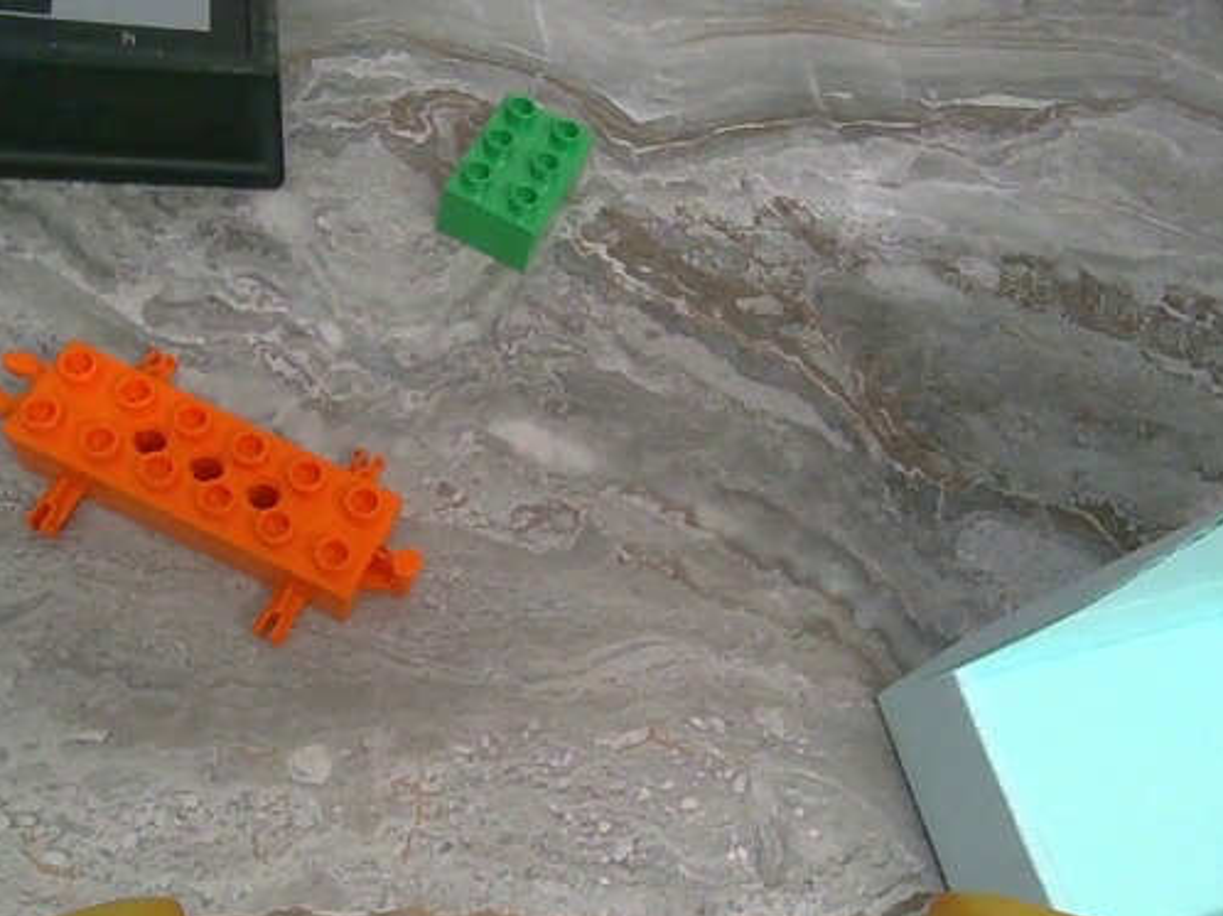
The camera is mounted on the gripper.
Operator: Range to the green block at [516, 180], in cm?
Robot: 29.8 cm
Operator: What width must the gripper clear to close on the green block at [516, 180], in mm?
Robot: 34 mm
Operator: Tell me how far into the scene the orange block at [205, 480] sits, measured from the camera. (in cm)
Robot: 25.4 cm
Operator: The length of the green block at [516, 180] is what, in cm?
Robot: 5.1 cm
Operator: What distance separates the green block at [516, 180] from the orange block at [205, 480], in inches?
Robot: 5.3 in
